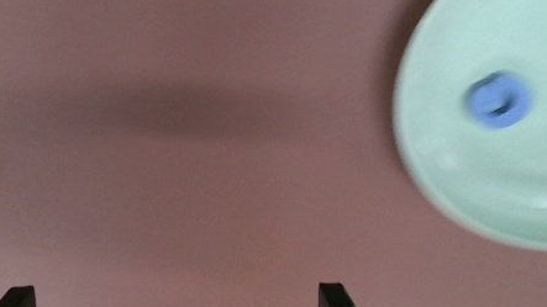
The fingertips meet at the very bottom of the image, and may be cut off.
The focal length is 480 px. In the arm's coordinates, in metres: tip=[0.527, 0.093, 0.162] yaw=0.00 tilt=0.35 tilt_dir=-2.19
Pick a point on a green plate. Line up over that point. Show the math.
Green plate: pixel (520, 11)
Spot straight below the gripper: (243, 112)
Offset right in the picture ≈ 0.150 m
Offset up in the picture ≈ 0.071 m
Picture right, in the arm's axes = (cos(yaw), sin(yaw)) = (cos(0.00), sin(0.00)) = (1.000, 0.000)
Picture up, in the arm's axes = (-sin(yaw), cos(yaw)) = (0.000, 1.000)
Move = offset right * picture right + offset up * picture up = 0.150 * (1.000, 0.000) + 0.071 * (0.000, 1.000) = (0.150, 0.071) m
Goal = tip + move = (0.527, 0.093) + (0.150, 0.071) = (0.677, 0.164) m
Length of the move = sqrt(0.150^2 + 0.071^2) = 0.166 m
Already lined up (within 0.02 m)? 0.166 >= 0.02, so no
